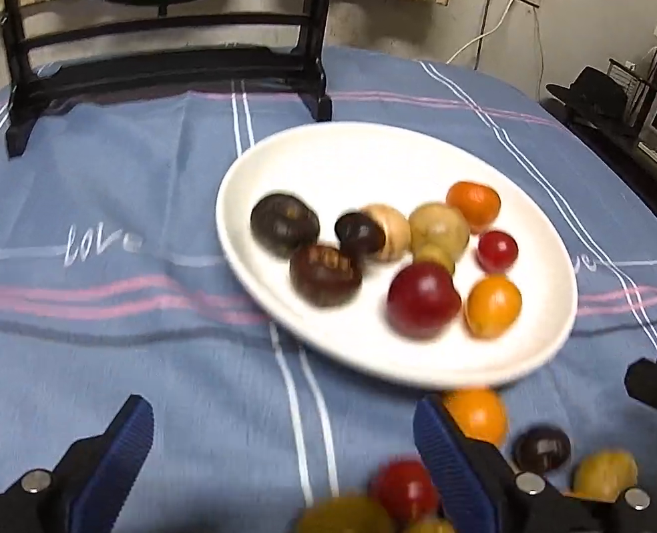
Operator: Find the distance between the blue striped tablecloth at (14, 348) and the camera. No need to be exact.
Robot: 176 millimetres.
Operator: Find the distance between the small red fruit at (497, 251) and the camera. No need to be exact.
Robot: 272 millimetres.
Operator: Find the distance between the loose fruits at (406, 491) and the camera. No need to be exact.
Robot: 150 millimetres.
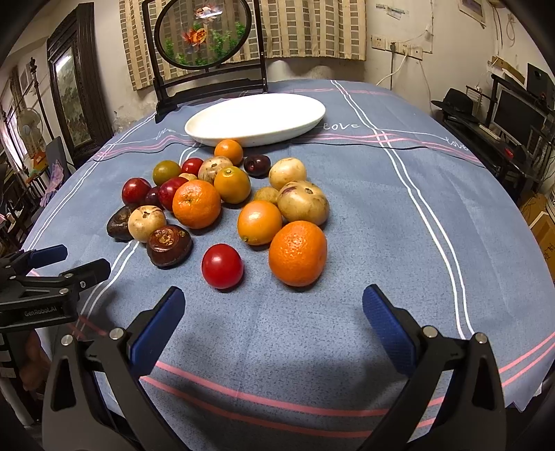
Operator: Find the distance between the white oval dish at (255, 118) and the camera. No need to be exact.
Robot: 387 millimetres.
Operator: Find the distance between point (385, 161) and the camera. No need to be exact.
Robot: 250 millimetres.
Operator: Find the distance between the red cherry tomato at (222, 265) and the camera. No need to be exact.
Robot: 141 millimetres.
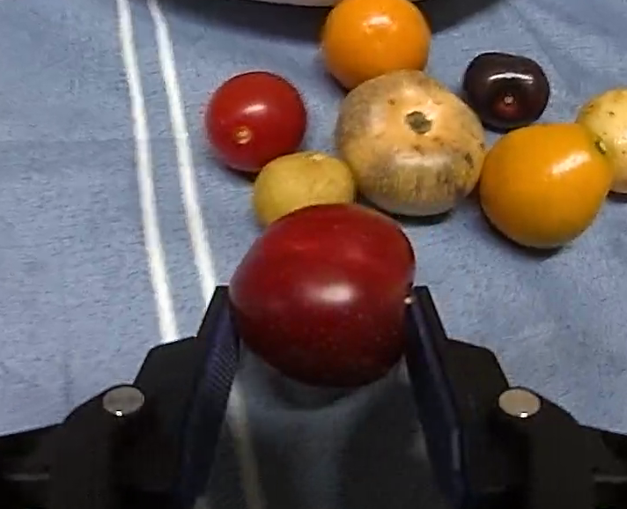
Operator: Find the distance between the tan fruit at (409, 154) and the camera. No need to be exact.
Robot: 145 millimetres.
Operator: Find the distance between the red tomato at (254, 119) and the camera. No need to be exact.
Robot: 148 millimetres.
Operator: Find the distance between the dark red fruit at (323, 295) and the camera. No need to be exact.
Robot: 101 millimetres.
